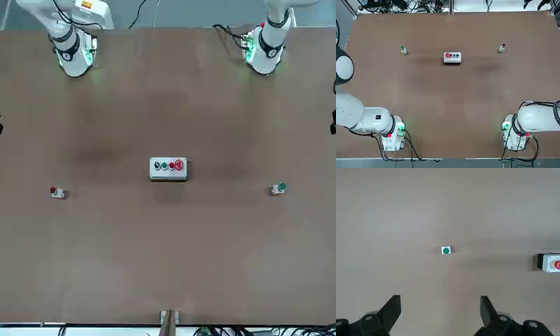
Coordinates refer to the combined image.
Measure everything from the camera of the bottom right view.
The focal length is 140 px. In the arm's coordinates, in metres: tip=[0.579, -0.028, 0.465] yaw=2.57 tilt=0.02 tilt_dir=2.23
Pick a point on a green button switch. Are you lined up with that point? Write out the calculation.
Green button switch: at (445, 250)
Where the gripper would land: (446, 253)
Gap right in the picture ≈ -0.002 m
Gap up in the picture ≈ 0.012 m
Picture right, in the arm's axes = (cos(yaw), sin(yaw)) = (cos(2.57), sin(2.57)) = (-0.841, 0.541)
Picture up, in the arm's axes = (-sin(yaw), cos(yaw)) = (-0.541, -0.841)
Move = gap right * picture right + gap up * picture up = -0.002 * (-0.841, 0.541) + 0.012 * (-0.541, -0.841) = (-0.005, -0.011) m
Goal = tip + move = (0.579, -0.028) + (-0.005, -0.011) = (0.574, -0.039) m
Distance to move = sqrt((-0.005)^2 + (-0.011)^2) = 0.012 m
Lined up (within 0.02 m)? 0.012 < 0.02, so yes
